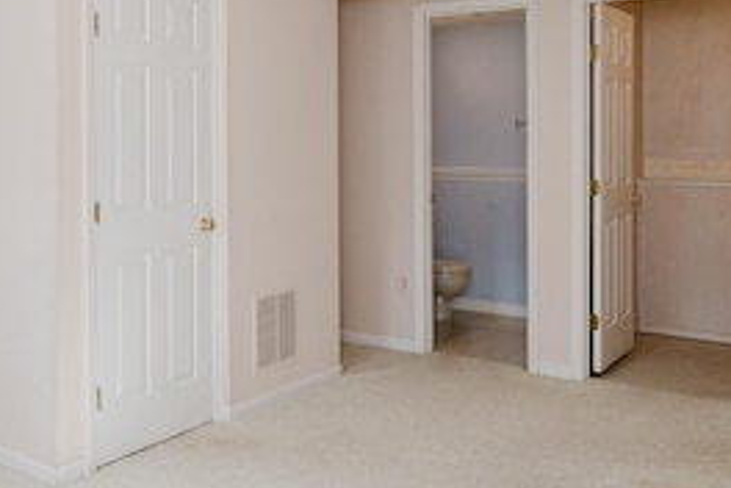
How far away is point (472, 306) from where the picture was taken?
695cm

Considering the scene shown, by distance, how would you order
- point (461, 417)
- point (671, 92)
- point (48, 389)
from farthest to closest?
1. point (671, 92)
2. point (461, 417)
3. point (48, 389)

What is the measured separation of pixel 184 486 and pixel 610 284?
2833 millimetres

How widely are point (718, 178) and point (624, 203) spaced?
2.36 feet

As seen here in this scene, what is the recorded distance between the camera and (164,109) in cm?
370

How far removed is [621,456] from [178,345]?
1797 millimetres

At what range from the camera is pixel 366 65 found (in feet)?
17.9

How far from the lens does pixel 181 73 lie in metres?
3.78

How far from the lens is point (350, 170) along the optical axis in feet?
18.3

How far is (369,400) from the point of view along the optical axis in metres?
4.53

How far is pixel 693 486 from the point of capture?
146 inches

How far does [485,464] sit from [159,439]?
1.29m

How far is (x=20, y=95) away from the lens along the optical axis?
3201 mm

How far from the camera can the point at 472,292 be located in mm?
6954

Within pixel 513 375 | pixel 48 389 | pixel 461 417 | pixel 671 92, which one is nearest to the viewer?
pixel 48 389

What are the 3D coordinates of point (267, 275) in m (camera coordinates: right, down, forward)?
(-0.48, 0.15, 4.37)

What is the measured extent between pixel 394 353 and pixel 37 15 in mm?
3088

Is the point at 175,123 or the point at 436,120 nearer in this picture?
the point at 175,123

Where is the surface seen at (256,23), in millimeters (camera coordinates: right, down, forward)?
(-508, -1031, 4165)

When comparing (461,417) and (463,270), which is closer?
(461,417)

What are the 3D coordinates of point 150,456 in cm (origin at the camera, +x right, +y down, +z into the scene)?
(-86, 84, 366)

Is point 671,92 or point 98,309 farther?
point 671,92

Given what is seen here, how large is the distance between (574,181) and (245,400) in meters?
2.05
